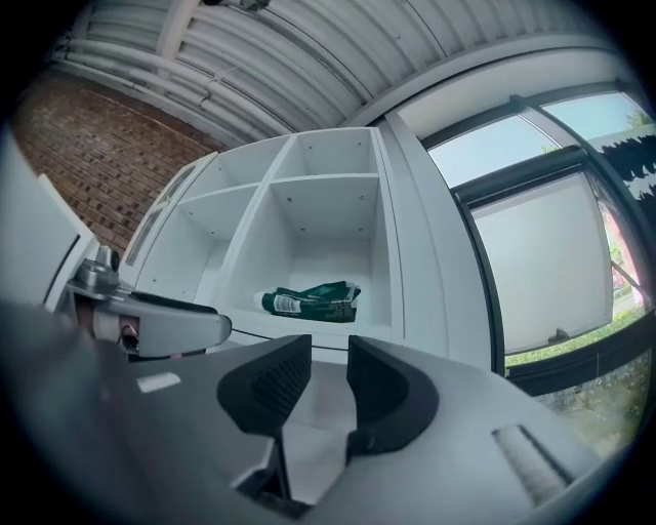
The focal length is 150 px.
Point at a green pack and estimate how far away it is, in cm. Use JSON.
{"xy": [309, 300], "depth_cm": 21.9}
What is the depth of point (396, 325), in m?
0.171
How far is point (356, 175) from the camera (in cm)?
30.3
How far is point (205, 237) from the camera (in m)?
0.553
